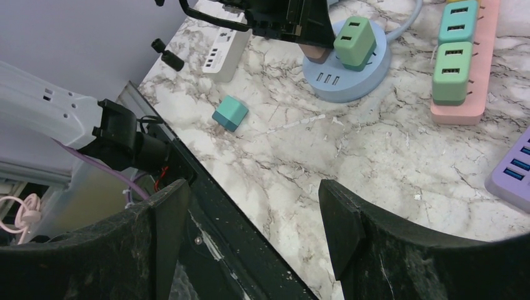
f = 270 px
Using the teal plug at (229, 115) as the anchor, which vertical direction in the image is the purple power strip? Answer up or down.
Down.
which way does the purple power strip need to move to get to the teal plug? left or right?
Left.
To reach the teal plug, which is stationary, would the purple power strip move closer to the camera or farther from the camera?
Farther.
